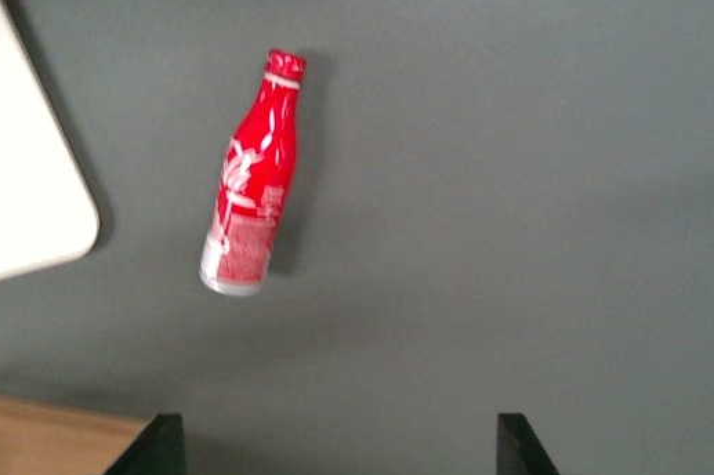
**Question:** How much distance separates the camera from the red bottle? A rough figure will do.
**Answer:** approx. 38 cm

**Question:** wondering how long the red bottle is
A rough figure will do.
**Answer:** approx. 18 cm

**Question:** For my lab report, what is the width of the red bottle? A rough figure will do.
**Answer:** approx. 5 cm

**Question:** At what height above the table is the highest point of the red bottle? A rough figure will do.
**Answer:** approx. 6 cm

